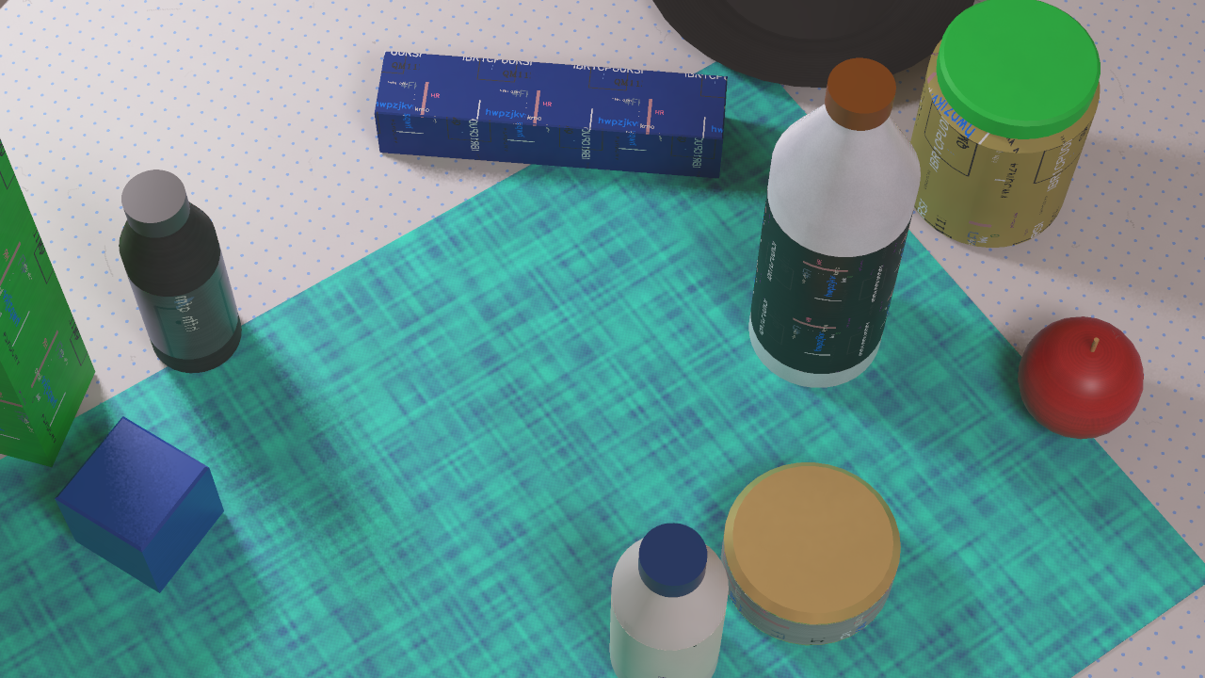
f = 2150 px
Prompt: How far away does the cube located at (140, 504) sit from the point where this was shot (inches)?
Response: It's 40.0 inches away.

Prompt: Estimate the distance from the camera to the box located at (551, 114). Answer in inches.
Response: Maybe 45.2 inches.

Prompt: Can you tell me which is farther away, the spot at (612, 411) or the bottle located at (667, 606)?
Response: That's the spot at (612, 411).

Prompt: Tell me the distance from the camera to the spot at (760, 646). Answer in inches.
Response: Somewhere near 41.0 inches.

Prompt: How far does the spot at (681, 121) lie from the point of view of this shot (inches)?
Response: 45.1 inches.

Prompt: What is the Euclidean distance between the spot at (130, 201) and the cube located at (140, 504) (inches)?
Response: It comes to 5.6 inches.

